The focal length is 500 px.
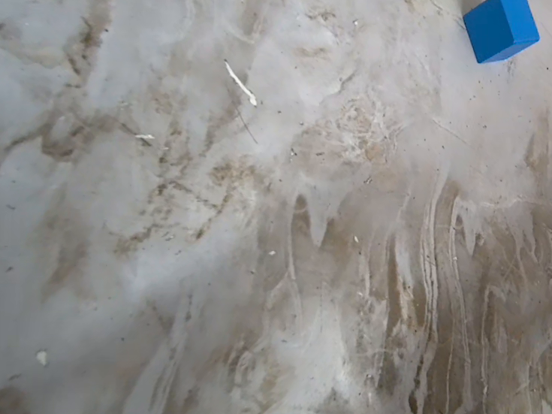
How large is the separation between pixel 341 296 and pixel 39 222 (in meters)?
0.106

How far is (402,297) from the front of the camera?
232 mm

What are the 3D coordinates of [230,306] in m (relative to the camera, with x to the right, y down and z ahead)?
(-0.014, 0.034, 0.200)

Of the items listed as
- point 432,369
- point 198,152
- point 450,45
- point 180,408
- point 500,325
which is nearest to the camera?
point 180,408

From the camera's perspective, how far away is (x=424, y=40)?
10.80 inches

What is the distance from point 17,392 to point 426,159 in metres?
0.183

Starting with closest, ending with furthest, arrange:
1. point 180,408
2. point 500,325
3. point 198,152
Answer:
point 180,408 < point 198,152 < point 500,325

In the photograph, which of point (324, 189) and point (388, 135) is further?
point (388, 135)

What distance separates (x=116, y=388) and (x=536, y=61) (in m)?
0.307

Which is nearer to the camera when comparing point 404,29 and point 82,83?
point 82,83

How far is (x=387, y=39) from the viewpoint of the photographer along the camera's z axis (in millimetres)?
262

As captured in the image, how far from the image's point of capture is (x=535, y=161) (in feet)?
0.985

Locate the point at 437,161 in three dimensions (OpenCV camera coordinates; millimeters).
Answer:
(86, -23, 260)

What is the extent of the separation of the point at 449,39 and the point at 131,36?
172mm

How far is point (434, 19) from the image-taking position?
0.926 feet

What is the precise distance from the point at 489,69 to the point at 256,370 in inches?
8.57

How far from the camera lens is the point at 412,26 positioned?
27.3cm

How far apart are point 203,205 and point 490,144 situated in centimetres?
17.2

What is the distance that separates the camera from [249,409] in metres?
0.195

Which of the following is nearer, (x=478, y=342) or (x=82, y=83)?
(x=82, y=83)

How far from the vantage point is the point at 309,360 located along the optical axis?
20.8cm

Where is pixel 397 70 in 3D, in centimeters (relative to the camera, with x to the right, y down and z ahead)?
(6.4, -6.7, 26.1)

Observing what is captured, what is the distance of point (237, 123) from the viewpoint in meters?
0.216
